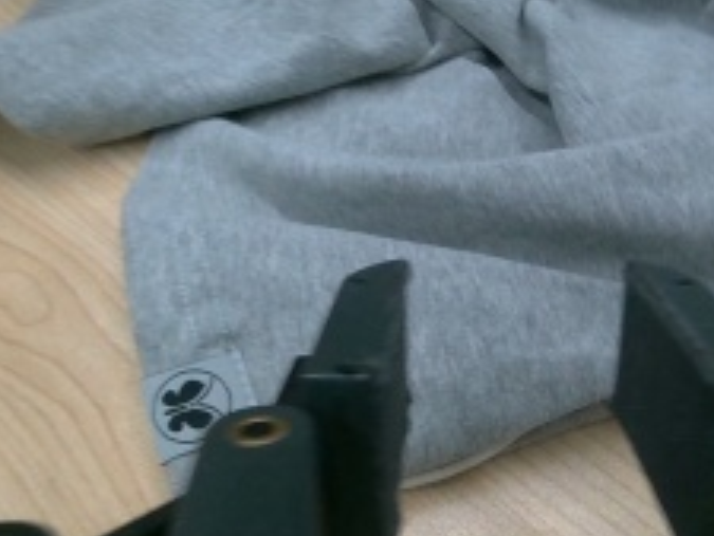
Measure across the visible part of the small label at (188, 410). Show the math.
True span ≈ 2.2 cm
Edge pixels: (154, 422), (248, 390)
Span in the image = √((248 - 154)² + (422 - 390)²) = 99 px
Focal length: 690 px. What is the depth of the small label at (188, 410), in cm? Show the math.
Distance from the camera = focal length · true span / span in the image = 690 · 2.2 / 99 = 15.3 cm
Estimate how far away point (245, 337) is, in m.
0.170
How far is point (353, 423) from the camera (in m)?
0.071
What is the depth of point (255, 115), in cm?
22.8
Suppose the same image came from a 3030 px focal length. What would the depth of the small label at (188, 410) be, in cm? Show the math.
Distance from the camera = focal length · true span / span in the image = 3030 · 2.2 / 99 = 67.3 cm
